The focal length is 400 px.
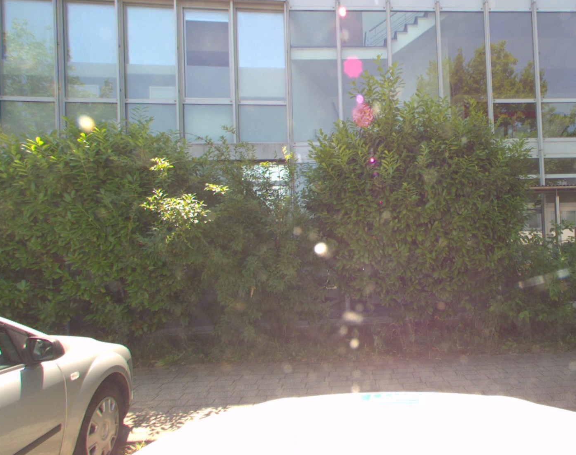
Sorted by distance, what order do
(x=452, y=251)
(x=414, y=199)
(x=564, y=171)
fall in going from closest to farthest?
(x=414, y=199), (x=452, y=251), (x=564, y=171)

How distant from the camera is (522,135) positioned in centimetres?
542

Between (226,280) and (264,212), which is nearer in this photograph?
(226,280)

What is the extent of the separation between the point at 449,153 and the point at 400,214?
1.01 meters

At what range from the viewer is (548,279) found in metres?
4.70

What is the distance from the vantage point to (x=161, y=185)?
593cm

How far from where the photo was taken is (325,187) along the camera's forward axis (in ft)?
18.6

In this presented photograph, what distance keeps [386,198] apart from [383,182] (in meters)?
0.25

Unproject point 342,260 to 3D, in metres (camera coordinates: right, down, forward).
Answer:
(0.78, 0.44, 5.44)

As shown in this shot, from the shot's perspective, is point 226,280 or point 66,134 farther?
point 66,134

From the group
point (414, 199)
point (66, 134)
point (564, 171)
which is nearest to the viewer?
point (414, 199)

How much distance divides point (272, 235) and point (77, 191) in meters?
2.42

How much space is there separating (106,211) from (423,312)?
4.35m

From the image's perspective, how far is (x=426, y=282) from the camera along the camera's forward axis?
5.16m

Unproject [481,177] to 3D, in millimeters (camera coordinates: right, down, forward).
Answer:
(2552, -659, 4862)

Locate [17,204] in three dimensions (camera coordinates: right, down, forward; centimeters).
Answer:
(-304, -25, 565)

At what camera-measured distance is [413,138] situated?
548 cm

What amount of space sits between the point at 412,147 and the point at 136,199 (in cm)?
363

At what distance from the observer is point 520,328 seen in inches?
205

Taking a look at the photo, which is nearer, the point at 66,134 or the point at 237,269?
the point at 237,269

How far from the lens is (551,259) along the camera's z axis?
4.73 m

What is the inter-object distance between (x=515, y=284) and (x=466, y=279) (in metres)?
1.04

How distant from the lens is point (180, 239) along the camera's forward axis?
16.9 feet
